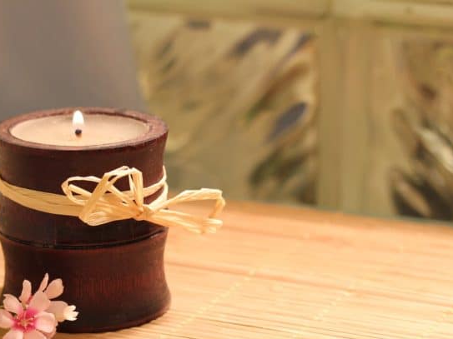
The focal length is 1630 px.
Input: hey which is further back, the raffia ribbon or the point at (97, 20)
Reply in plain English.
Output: The point at (97, 20), it's more distant.
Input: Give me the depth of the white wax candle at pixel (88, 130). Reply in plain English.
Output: 75.9 cm, roughly.
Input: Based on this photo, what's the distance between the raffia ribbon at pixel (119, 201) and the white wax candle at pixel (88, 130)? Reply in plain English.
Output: 5.4 cm or so.
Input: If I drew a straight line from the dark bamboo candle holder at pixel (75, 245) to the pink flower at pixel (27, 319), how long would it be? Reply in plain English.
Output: I get 3.9 cm.
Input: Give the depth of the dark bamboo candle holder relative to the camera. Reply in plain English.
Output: The depth is 73.0 cm.
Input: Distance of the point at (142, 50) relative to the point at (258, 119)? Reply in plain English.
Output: roughly 8.8 cm
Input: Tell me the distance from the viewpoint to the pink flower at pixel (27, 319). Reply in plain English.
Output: About 72.5 cm from the camera.
